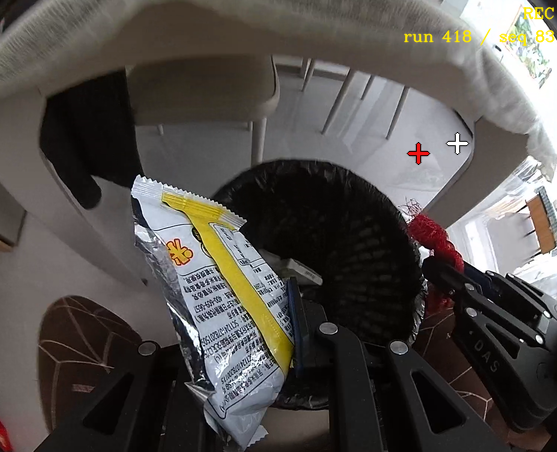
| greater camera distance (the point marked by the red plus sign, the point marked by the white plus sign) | point marked by the white plus sign |
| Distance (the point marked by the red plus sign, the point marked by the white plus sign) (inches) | 28.4 |
